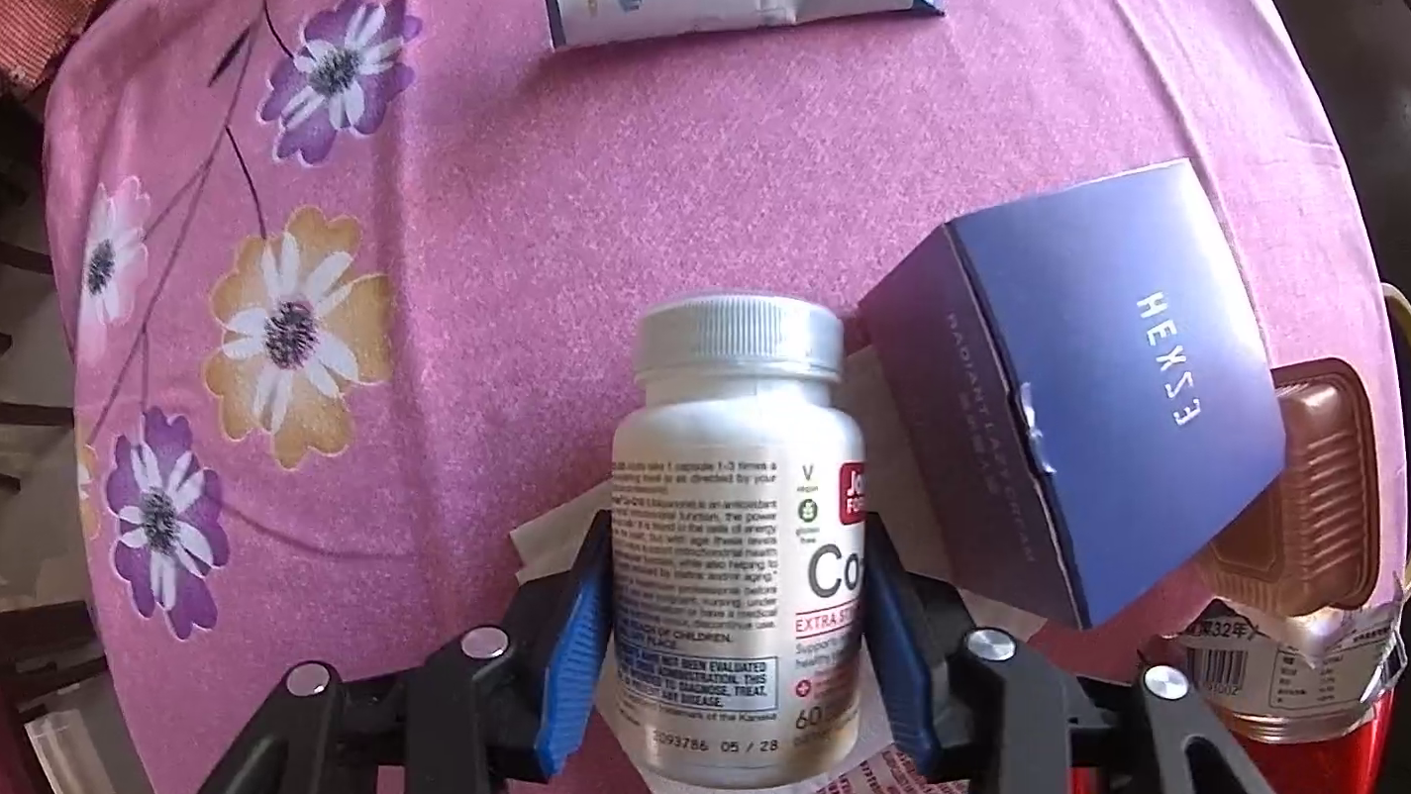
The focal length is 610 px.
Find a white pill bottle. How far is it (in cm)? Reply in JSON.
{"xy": [738, 470], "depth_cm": 9.4}
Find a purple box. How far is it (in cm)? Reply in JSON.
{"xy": [1073, 358], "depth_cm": 9.5}
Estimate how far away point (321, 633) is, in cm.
12.8
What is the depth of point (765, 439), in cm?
9.5
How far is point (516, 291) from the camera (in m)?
0.145
